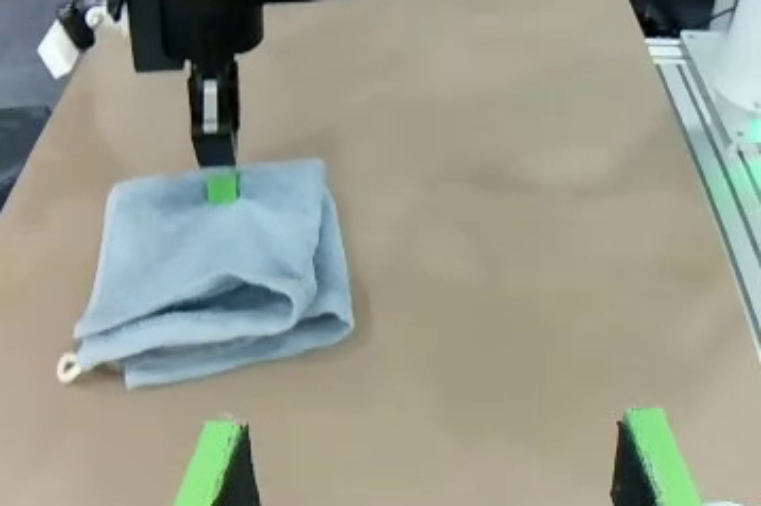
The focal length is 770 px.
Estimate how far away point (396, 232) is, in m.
0.578
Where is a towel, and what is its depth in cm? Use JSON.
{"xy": [209, 290], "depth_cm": 50.6}
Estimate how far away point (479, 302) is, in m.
0.533
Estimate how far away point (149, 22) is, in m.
0.465
